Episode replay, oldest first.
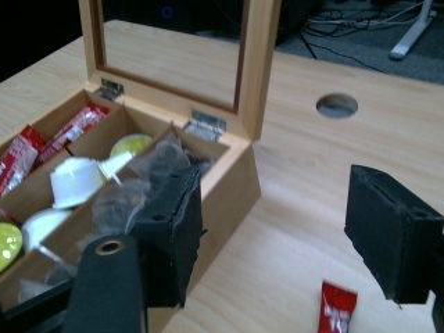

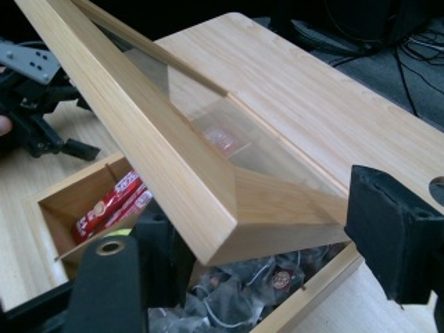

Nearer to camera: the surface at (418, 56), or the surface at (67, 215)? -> the surface at (67, 215)
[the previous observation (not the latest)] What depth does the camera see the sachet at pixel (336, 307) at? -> roughly 20 centimeters
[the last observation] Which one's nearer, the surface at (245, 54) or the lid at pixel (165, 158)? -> the lid at pixel (165, 158)
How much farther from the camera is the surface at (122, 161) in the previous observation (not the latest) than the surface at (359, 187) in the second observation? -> 18 centimeters
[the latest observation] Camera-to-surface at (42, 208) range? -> roughly 29 centimeters
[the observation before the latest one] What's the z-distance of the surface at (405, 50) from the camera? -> roughly 143 centimeters
